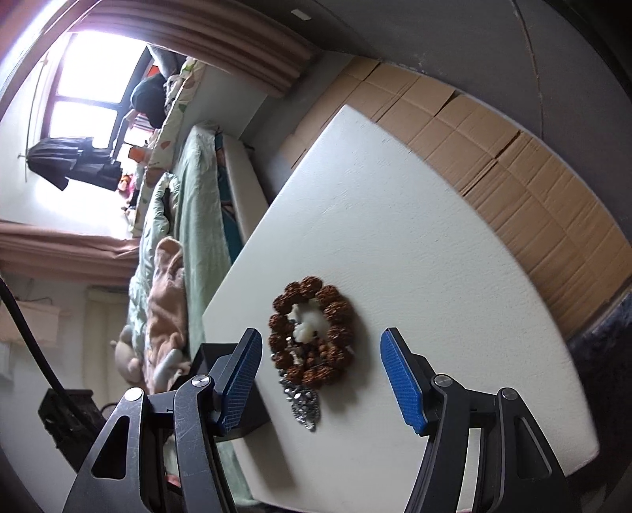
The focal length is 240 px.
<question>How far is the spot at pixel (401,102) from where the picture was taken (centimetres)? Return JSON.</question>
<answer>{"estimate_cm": 64.4}</answer>
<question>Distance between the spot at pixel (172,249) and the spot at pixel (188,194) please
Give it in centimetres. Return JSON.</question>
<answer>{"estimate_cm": 22.8}</answer>
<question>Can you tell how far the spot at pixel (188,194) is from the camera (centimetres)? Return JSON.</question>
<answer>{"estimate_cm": 73.5}</answer>
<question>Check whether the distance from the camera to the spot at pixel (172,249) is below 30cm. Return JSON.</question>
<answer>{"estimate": false}</answer>
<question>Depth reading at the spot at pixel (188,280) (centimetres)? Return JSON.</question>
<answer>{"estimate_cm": 54.6}</answer>
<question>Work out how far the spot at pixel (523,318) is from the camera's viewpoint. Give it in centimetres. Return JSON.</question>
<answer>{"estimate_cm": 9.1}</answer>
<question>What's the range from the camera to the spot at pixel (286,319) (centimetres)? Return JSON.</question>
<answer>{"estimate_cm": 21.0}</answer>
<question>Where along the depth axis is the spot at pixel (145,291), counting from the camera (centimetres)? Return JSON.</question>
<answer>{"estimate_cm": 91.3}</answer>
